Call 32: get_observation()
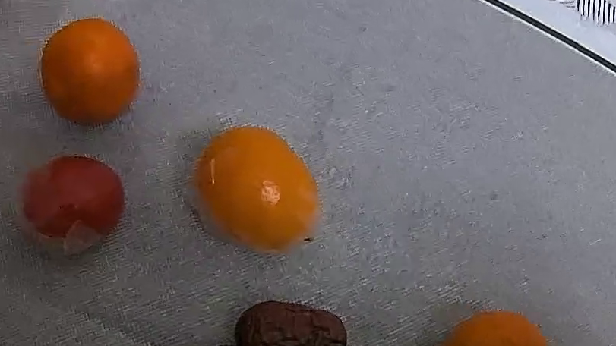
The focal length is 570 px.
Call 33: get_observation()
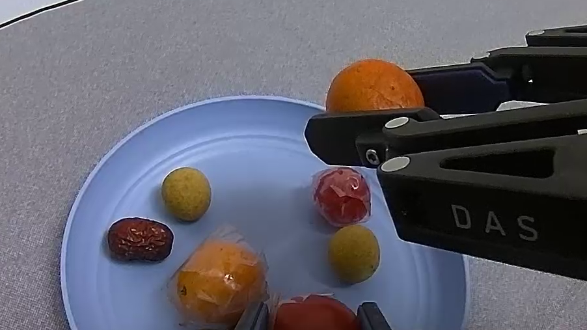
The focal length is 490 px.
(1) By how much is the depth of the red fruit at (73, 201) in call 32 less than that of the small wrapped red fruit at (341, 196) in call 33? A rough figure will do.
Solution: 0.09 metres.
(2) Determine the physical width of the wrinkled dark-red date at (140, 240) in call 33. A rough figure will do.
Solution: 0.02 metres.
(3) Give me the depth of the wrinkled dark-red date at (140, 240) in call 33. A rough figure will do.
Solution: 0.22 metres.
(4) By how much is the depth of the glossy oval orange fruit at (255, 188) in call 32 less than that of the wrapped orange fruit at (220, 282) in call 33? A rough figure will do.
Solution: 0.03 metres.
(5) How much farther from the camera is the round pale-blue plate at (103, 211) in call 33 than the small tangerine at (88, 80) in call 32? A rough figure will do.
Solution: 0.05 metres.
